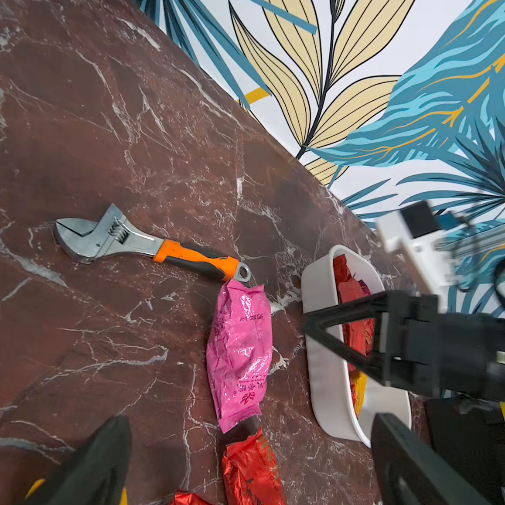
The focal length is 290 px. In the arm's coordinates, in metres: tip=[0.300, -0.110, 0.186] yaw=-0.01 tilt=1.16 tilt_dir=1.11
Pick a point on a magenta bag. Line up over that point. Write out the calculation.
Magenta bag: pixel (240, 353)
Going straight down, the gripper lands at: (72, 430)
Gap right in the image ≈ 0.119 m
Gap up in the image ≈ 0.061 m
Image right, in the arm's axes = (cos(yaw), sin(yaw)) = (cos(-0.01), sin(-0.01)) = (1.000, -0.010)
Image up, in the arm's axes = (-sin(yaw), cos(yaw)) = (0.010, 1.000)
Move = gap right × image right + gap up × image up = 0.119 × (1.000, -0.010) + 0.061 × (0.010, 1.000) = (0.120, 0.060) m
Goal = tip + move = (0.300, -0.110) + (0.120, 0.060) = (0.420, -0.050) m
Length of the move = √(0.120² + 0.060²) = 0.134 m
Lined up before moving (within 0.02 m)? 0.134 ≥ 0.02, so no
